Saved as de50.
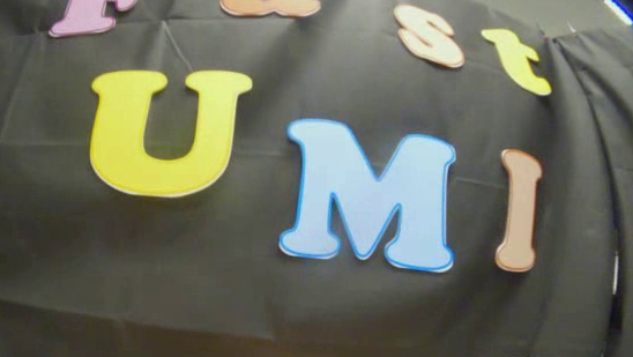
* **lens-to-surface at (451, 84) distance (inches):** 37.1
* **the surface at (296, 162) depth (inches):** 30.5
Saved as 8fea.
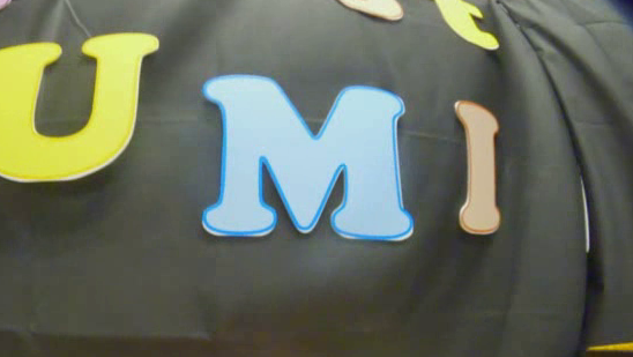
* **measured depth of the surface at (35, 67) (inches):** 19.9
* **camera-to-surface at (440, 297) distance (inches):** 26.3
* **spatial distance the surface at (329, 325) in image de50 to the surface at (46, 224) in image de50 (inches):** 25.9
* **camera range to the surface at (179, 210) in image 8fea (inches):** 20.8
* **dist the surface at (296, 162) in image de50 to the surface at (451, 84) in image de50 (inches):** 20.8
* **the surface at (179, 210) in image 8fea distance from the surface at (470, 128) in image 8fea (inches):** 24.9
